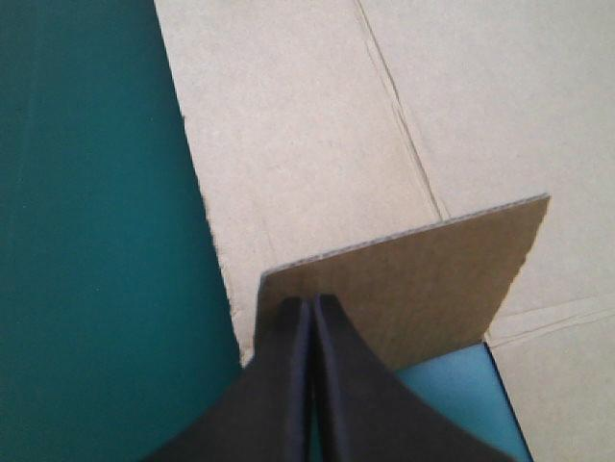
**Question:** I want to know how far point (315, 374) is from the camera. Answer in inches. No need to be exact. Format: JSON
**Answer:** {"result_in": 4}

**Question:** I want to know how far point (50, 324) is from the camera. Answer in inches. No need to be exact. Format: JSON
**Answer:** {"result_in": 9}

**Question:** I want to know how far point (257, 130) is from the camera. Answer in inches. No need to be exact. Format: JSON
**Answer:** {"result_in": 9}

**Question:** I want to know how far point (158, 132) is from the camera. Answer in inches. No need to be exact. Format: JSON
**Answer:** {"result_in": 10}

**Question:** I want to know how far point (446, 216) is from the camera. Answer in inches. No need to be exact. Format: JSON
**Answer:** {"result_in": 8}

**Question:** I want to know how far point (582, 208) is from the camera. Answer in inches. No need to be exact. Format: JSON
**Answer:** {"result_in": 8}

